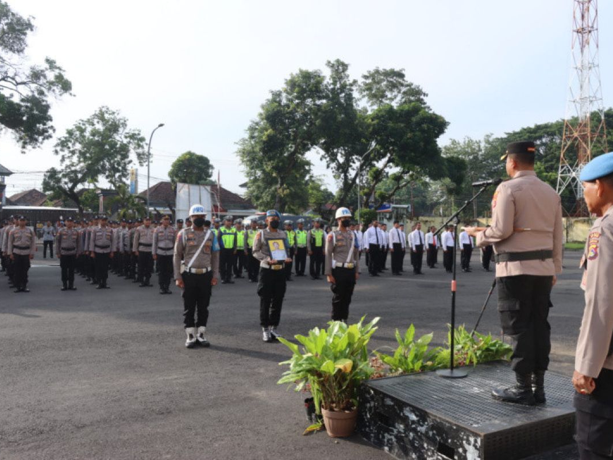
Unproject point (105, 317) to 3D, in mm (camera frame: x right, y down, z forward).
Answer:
(-3787, 1644, 9492)

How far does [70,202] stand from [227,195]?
17268 millimetres

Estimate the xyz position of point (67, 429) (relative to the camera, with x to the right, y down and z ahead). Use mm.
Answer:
(-2041, 1701, 4300)

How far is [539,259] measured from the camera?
12.3ft

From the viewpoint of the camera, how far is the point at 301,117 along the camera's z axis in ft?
99.8

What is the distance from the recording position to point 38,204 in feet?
231

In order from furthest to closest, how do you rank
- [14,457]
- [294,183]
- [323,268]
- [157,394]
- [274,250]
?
[294,183]
[323,268]
[274,250]
[157,394]
[14,457]

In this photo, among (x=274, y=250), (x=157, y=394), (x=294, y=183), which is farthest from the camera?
(x=294, y=183)

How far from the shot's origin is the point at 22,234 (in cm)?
1336

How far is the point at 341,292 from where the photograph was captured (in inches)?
293

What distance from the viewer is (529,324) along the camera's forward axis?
3.72 m

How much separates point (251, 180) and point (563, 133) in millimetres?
31157

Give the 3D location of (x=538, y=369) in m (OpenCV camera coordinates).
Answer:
(1.76, 1.06, 3.74)

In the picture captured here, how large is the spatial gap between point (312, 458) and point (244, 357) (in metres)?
3.01

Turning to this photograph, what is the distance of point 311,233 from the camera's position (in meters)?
17.3

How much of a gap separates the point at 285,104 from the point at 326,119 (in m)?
2.76

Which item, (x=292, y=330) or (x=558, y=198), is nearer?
(x=558, y=198)

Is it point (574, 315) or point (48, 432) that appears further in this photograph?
point (574, 315)

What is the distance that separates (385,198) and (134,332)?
29820 millimetres

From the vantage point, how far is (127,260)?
1718 cm

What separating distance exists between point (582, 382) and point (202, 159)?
51175mm

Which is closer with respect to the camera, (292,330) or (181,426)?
(181,426)

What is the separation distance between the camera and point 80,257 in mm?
17174
